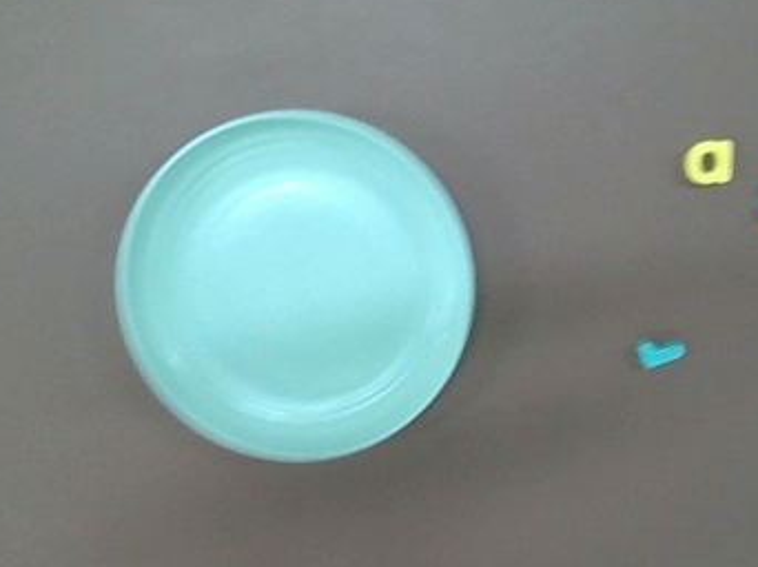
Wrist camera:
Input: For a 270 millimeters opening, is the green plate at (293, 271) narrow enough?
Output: Yes.
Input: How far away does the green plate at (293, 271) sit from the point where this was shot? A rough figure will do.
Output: Approx. 50 centimeters.
